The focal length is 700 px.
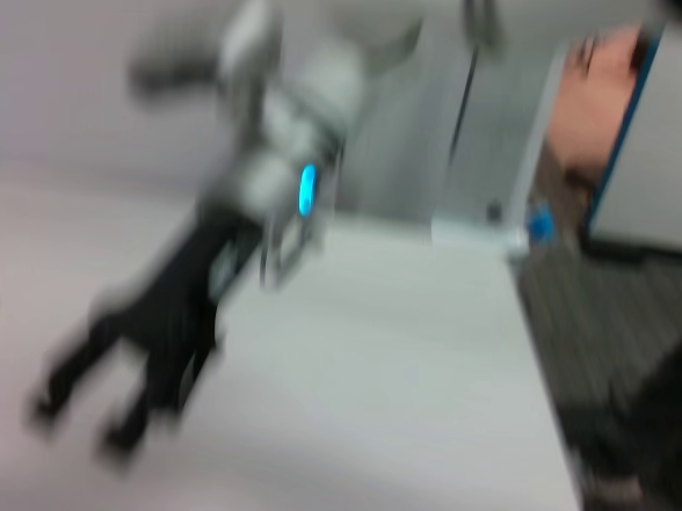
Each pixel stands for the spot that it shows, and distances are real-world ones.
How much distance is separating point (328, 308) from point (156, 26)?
32.6cm

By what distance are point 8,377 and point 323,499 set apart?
0.238 m

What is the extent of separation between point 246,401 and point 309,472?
0.078 m

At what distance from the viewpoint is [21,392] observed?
48.5cm

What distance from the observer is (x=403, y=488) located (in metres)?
0.456

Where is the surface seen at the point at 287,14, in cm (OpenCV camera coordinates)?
(-5.3, -23.6, 69.5)

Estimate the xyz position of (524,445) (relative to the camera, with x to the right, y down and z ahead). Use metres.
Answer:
(0.132, 0.137, 0.510)

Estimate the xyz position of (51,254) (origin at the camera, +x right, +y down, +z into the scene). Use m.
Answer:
(-0.267, -0.001, 0.655)

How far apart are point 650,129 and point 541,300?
54.2 cm

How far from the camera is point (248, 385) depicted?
0.525 meters

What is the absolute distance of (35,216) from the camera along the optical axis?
0.715 m

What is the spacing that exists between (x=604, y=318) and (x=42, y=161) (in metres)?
1.614

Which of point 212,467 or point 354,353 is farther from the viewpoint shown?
point 354,353

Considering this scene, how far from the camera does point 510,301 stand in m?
0.692

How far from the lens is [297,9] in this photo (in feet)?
2.278

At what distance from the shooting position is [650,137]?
1.932 meters

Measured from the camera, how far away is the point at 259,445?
47.1 cm

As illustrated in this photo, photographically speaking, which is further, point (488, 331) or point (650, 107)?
point (650, 107)

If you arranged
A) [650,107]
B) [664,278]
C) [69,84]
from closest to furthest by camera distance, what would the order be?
1. [69,84]
2. [650,107]
3. [664,278]

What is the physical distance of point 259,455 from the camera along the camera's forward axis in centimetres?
46.2

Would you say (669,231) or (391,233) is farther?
(669,231)

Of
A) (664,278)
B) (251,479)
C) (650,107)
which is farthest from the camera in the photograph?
(664,278)

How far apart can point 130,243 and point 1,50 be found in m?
0.229
